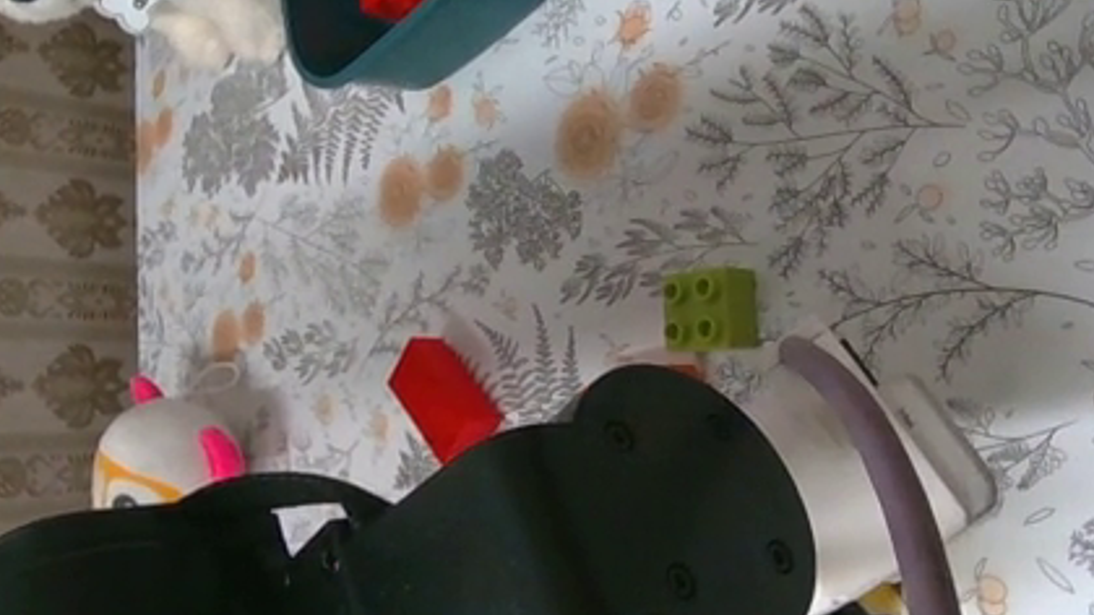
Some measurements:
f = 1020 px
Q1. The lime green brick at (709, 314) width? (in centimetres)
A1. approx. 3.6 centimetres

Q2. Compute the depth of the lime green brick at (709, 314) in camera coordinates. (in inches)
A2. approx. 15.5 inches

